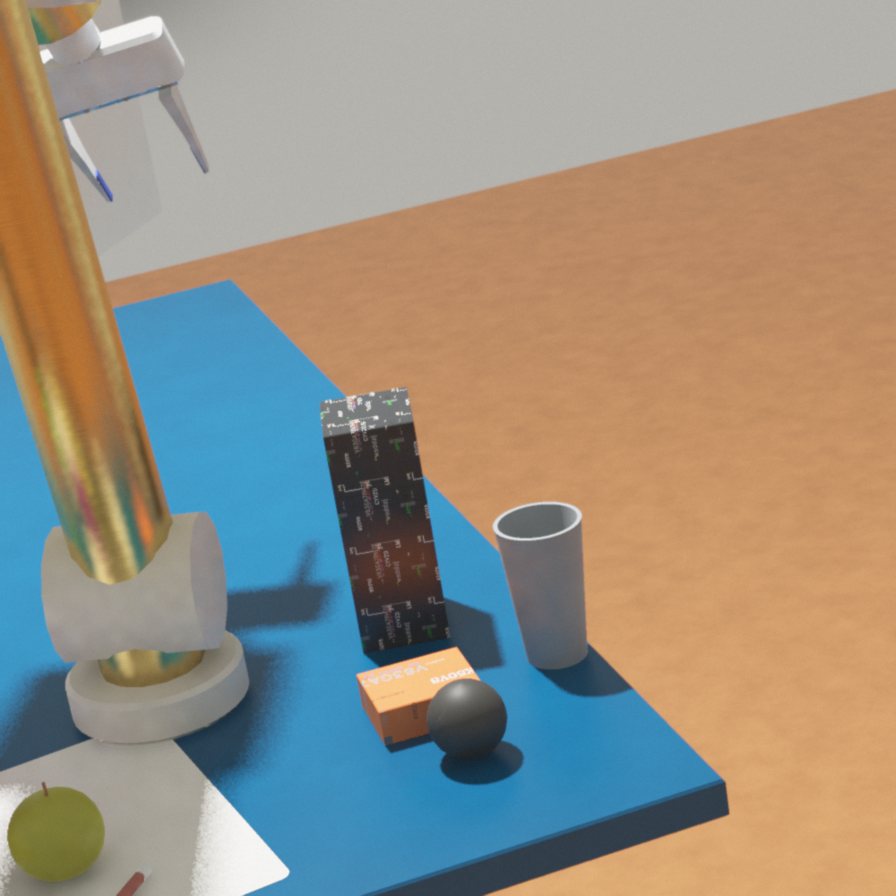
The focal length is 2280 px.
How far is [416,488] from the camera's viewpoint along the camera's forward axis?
173.9 centimetres

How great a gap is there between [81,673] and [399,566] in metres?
0.256

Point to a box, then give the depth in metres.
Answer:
(384,519), 1.745 metres

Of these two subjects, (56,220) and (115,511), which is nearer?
(56,220)

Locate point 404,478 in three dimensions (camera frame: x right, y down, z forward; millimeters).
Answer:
(-33, 23, 1735)

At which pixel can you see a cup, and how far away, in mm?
[546, 581], 1678 mm

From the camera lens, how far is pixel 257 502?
2.104 metres

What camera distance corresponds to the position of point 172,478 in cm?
219.2

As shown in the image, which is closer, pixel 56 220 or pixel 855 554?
pixel 56 220

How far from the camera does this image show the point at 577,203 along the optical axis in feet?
20.185

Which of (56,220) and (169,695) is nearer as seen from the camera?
(56,220)

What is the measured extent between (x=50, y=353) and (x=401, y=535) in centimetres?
32.8

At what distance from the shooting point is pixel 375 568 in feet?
5.774

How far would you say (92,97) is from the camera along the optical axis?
1.812 metres

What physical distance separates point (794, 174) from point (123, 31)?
14.737 ft

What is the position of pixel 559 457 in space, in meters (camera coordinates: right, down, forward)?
(0.222, 0.019, 4.537)

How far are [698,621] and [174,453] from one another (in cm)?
171.2

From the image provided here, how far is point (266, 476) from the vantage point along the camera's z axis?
7.085ft

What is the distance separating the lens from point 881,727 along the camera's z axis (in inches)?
133.46
